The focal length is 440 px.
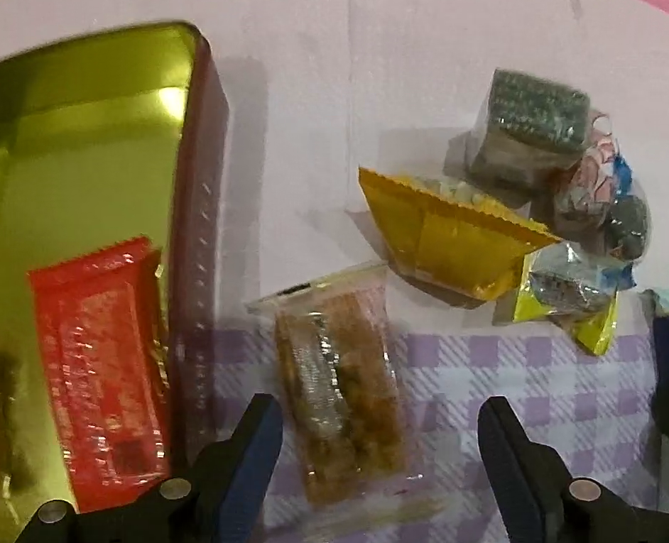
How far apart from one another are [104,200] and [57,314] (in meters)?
0.052

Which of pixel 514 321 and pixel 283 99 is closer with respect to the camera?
pixel 514 321

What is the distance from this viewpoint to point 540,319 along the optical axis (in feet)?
0.540

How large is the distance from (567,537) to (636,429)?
13.9 centimetres

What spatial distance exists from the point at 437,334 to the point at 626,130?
150mm

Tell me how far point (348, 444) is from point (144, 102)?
0.171 m

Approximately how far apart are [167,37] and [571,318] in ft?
0.640

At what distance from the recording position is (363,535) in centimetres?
14.7

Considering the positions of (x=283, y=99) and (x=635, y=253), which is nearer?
(x=635, y=253)

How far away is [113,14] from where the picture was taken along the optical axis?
19.1 centimetres

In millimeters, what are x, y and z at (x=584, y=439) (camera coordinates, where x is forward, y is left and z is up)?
(156, -106, -72)

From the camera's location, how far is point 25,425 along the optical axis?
15.4 cm

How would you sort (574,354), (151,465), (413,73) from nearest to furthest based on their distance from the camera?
(151,465), (574,354), (413,73)

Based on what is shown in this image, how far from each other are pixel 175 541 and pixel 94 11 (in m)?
0.261

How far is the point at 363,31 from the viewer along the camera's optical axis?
18.8 cm

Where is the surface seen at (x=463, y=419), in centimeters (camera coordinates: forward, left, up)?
(15.6, -4.9, -5.7)

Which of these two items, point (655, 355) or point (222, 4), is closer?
point (655, 355)

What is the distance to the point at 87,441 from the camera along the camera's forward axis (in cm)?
14.3

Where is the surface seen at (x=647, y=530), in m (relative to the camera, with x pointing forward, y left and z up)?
(0.055, -0.057, -0.048)

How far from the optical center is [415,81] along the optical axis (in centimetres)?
18.3

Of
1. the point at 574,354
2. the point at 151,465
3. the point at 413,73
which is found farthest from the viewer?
the point at 413,73

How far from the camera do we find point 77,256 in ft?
0.544

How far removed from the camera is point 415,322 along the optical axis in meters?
0.163
